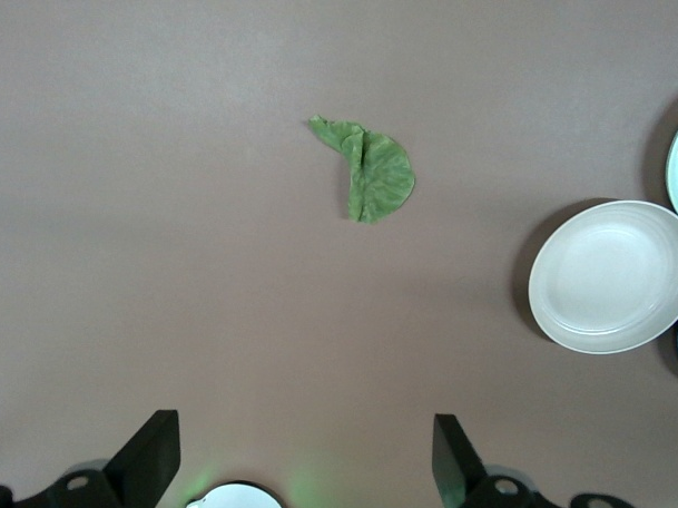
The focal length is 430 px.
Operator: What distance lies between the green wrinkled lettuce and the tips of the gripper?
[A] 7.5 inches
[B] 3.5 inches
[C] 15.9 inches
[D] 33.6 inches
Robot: [C] 15.9 inches
